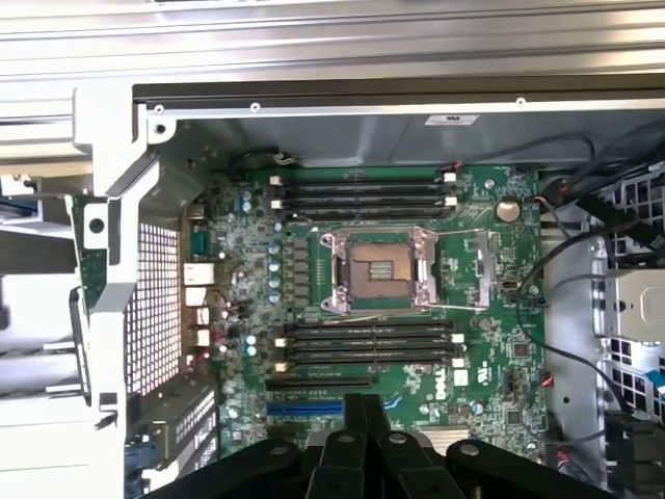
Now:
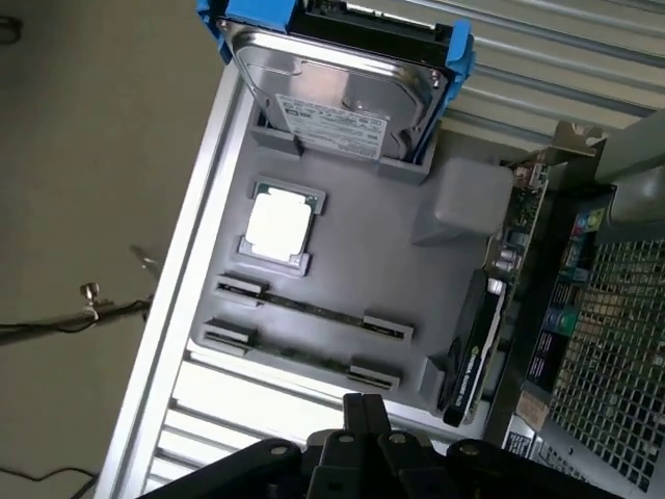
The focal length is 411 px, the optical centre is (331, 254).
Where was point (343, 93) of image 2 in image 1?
out of view
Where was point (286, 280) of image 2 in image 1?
out of view
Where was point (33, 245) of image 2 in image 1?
out of view
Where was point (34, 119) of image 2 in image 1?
out of view
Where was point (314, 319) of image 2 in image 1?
[20, 359]
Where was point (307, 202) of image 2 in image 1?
out of view
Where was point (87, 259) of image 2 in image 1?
out of view
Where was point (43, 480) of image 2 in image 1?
out of view
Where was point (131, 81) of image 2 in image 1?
out of view
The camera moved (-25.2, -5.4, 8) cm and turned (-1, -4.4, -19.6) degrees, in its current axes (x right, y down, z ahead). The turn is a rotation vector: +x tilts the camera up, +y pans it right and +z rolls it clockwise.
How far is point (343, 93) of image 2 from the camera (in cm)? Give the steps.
In image 1: out of view, so can't triangulate
Estimated depth ≈ 19.1 cm
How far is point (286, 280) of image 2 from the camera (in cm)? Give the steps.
In image 1: out of view, so can't triangulate
Estimated depth ≈ 30.6 cm
